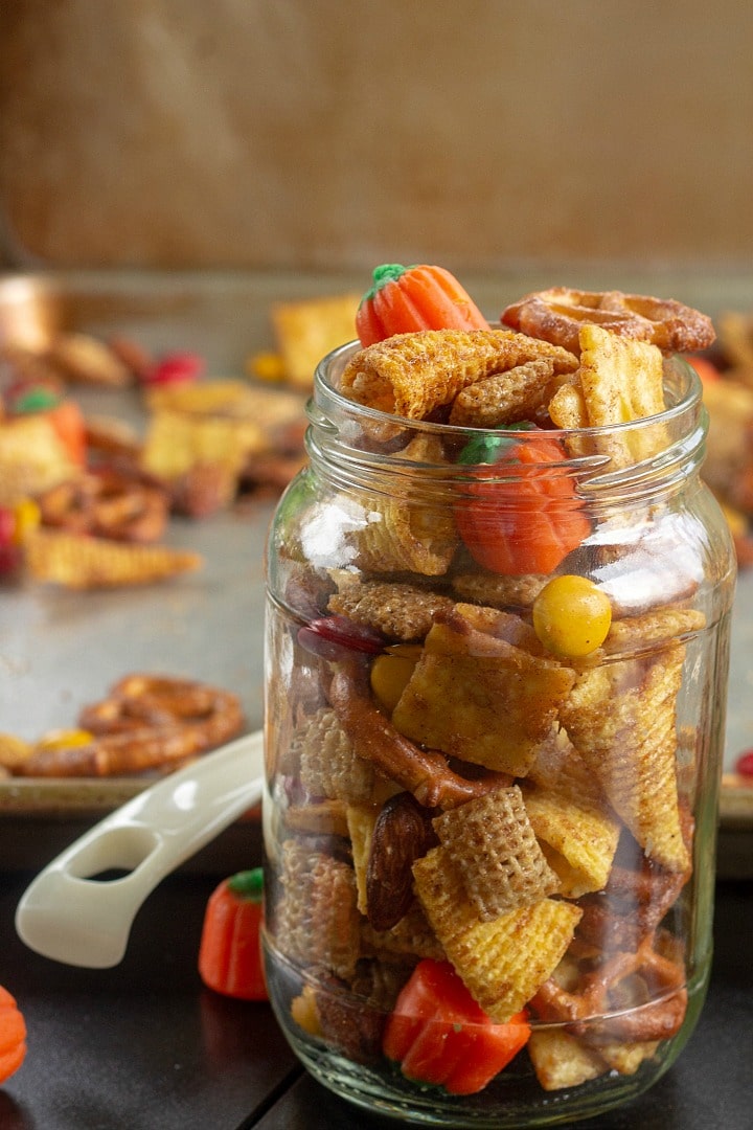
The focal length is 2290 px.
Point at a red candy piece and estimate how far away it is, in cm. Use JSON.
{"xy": [339, 637], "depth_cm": 40.1}
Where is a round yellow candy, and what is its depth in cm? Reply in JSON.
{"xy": [571, 616], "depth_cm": 38.2}
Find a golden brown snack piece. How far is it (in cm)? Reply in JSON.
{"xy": [438, 366], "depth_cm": 38.4}
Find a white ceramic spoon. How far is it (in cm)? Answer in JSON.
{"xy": [138, 851], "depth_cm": 45.6}
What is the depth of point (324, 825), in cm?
41.4
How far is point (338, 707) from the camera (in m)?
0.400
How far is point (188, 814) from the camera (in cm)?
45.4
